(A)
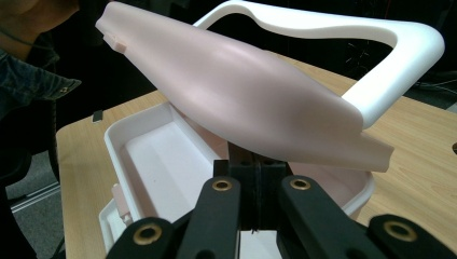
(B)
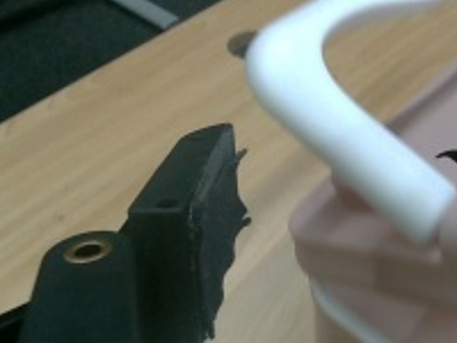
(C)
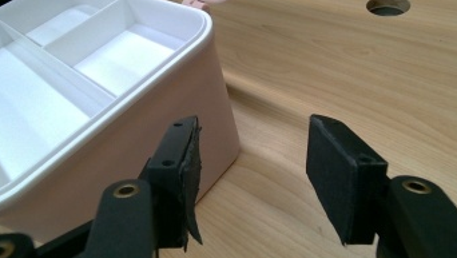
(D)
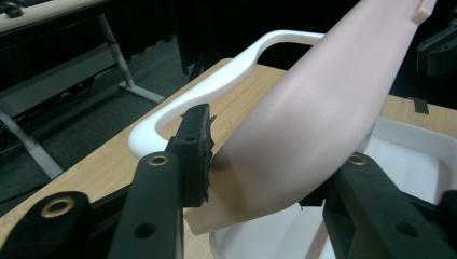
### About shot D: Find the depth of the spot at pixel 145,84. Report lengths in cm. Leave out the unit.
190.3

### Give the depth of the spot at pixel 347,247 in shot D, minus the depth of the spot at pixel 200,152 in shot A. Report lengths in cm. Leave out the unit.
-16.6

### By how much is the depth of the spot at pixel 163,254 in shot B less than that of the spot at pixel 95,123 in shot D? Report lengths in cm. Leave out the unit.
151.1

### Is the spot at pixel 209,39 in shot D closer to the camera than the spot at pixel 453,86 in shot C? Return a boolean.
false

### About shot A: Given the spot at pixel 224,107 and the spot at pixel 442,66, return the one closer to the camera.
spot at pixel 224,107

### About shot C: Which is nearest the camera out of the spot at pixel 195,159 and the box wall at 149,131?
spot at pixel 195,159

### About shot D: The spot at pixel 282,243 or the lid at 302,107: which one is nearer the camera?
lid at 302,107

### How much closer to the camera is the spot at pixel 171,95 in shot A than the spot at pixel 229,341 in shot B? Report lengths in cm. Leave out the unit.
22.8

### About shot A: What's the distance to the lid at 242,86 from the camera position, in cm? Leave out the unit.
6.7

